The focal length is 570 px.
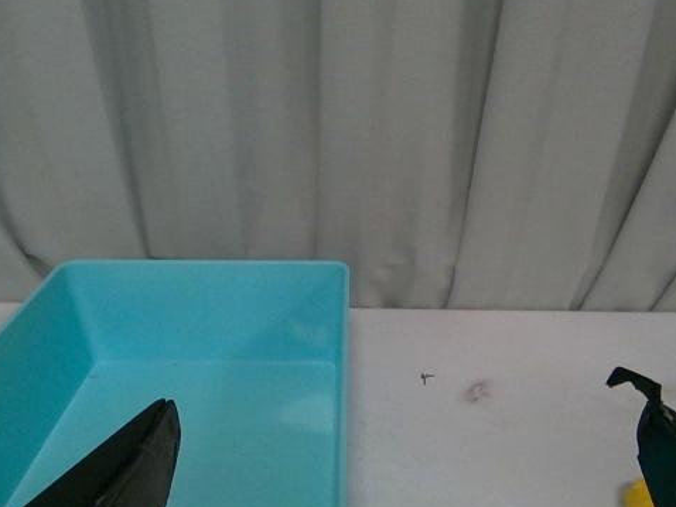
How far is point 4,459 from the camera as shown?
38.1 cm

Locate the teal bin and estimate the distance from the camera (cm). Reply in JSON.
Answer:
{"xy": [318, 278], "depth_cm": 47.5}

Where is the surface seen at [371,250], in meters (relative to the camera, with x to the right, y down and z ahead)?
(0.032, -0.002, 0.546)

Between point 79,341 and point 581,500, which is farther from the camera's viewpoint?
point 79,341

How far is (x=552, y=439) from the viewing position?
0.43 m

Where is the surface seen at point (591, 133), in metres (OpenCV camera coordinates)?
(0.210, -0.099, 0.467)

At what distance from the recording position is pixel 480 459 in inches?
16.39

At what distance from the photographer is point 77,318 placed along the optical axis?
488 millimetres

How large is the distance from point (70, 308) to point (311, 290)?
8.12 inches

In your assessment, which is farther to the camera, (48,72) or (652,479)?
(48,72)

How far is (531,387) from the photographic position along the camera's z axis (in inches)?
19.25

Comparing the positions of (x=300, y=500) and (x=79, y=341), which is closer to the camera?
(x=300, y=500)

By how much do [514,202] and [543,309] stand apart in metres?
0.15

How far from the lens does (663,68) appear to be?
0.46 meters

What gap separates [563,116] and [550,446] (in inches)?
10.40

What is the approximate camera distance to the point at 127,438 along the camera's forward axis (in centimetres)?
8.4

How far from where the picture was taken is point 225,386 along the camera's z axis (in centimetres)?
48.3

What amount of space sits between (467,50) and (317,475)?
34.3cm
